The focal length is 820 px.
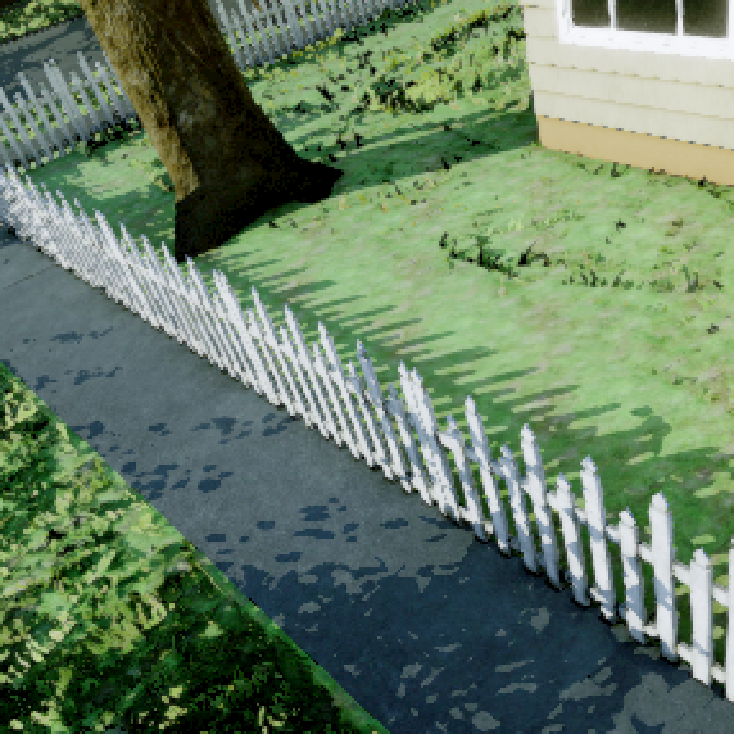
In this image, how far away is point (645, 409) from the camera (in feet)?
17.4

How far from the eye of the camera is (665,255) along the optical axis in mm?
6803

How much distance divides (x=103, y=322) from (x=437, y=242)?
3358mm

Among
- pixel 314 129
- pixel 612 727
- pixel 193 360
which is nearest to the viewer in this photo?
pixel 612 727

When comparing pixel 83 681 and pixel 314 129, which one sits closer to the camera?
pixel 83 681

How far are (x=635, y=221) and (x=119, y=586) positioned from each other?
205 inches

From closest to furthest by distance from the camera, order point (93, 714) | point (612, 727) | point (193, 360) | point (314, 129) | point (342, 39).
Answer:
point (612, 727) → point (93, 714) → point (193, 360) → point (314, 129) → point (342, 39)

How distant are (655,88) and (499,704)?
19.6ft

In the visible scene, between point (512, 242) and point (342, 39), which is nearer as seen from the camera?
point (512, 242)

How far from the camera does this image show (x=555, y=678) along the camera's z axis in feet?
12.6

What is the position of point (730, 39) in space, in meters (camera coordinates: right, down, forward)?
(2.98, -2.58, 6.88)

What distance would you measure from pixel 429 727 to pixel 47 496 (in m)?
3.87

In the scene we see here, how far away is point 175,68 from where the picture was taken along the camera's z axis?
9195 mm

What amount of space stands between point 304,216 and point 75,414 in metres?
3.36

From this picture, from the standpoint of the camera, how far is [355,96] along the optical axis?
12238 millimetres

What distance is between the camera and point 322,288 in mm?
8056

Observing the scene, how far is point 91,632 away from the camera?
5053 millimetres

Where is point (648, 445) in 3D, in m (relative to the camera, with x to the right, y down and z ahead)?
(1.80, 0.50, 5.03)

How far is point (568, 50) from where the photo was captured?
836 centimetres

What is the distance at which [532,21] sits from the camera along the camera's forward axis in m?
8.59

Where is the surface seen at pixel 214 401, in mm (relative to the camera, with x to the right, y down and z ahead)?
(-1176, 345, 7002)

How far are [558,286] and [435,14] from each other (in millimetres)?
10039

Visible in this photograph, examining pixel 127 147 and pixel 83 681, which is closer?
pixel 83 681
